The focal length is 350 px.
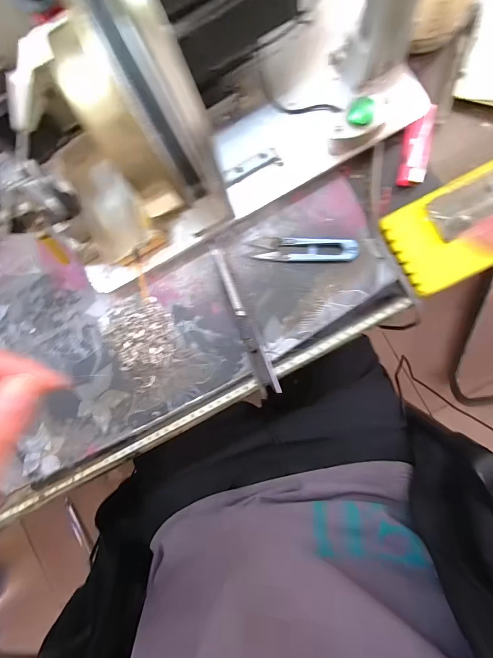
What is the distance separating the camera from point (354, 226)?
33.8cm

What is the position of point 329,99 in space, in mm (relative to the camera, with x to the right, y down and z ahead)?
(77, -212, 326)

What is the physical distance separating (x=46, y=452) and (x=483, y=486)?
0.446 metres

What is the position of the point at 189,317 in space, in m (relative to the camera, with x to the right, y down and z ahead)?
(-0.058, -0.011, 0.356)

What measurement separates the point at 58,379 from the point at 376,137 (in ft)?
1.071

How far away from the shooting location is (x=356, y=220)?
338 mm

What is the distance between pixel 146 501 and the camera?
0.515 m

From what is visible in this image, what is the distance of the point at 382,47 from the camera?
0.287 m

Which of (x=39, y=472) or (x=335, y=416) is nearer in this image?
(x=39, y=472)

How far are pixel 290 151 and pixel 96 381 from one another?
0.296 meters

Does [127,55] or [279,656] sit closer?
[127,55]

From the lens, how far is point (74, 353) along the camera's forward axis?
36.6 cm

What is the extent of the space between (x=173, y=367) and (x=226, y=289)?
0.094m

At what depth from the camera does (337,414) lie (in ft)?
1.471

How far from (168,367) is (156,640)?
0.256 metres

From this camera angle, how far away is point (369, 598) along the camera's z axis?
28.7 centimetres

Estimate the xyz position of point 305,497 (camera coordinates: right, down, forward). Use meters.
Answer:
(0.068, 0.196, 0.412)

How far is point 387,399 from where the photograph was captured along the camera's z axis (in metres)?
0.445

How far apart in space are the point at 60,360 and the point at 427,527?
39.8 cm

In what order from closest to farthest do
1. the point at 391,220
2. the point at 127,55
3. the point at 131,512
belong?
the point at 127,55 < the point at 391,220 < the point at 131,512

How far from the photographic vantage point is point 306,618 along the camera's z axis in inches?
11.03

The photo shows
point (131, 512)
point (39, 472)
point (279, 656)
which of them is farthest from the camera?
point (131, 512)
